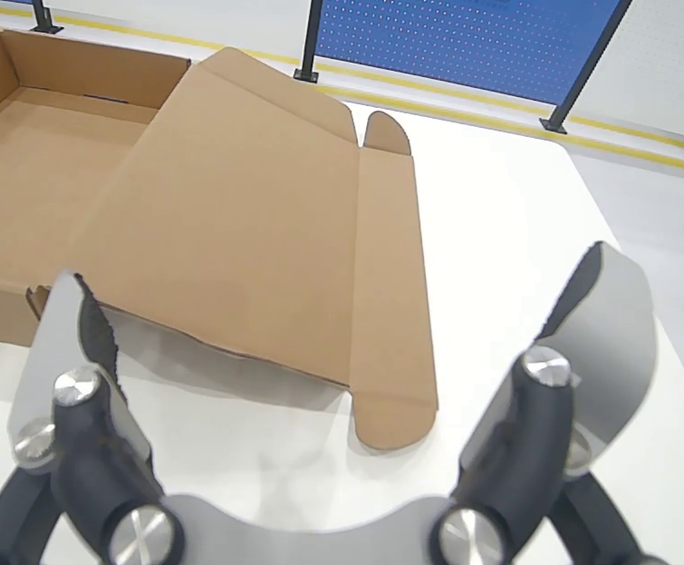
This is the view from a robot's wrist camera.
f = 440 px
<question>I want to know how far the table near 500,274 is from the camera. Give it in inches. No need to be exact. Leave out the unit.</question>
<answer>16</answer>
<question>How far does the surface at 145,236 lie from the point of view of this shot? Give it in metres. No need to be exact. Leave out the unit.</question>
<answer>0.28</answer>
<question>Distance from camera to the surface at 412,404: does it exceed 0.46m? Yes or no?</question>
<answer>no</answer>
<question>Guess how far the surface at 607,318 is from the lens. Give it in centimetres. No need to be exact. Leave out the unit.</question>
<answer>9</answer>
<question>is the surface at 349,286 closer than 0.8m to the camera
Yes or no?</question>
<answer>yes</answer>
